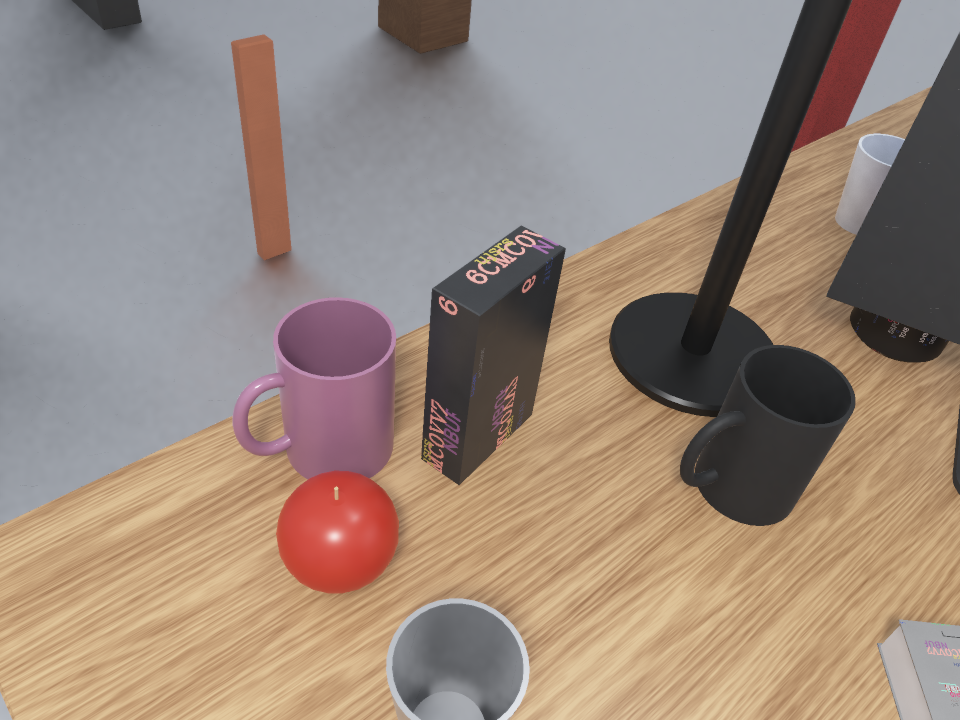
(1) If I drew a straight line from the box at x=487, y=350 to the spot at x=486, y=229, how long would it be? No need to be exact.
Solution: Around 1793 mm.
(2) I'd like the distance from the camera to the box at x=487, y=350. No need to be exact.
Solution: Around 518 mm.
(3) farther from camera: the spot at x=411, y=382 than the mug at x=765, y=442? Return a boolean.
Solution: True
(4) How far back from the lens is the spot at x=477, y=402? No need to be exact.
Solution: Around 548 mm.
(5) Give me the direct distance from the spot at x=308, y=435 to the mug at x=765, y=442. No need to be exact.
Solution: Around 311 mm.
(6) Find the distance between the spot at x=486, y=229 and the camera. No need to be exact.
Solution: Around 2274 mm.
